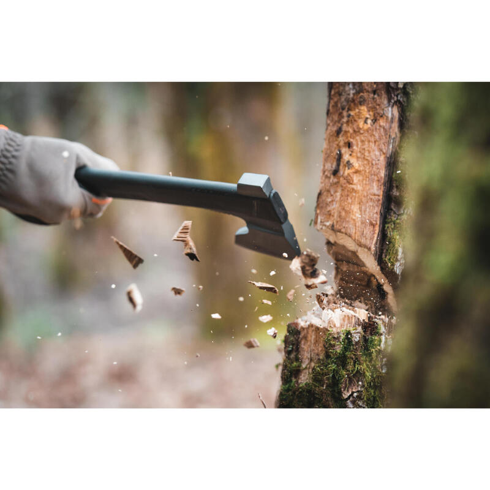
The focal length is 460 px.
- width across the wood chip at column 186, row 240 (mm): 26
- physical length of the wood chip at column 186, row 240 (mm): 52
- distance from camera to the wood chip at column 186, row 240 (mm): 639
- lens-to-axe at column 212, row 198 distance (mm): 586
